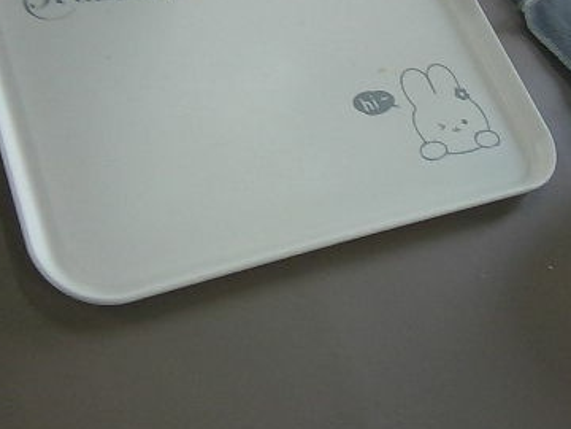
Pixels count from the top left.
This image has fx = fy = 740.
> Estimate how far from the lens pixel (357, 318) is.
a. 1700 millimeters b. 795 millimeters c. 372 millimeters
c
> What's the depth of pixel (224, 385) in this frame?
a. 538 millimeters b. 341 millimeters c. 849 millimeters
b
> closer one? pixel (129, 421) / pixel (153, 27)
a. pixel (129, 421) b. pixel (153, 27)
a
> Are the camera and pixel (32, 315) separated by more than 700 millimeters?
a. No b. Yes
a
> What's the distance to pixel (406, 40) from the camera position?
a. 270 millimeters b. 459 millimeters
b
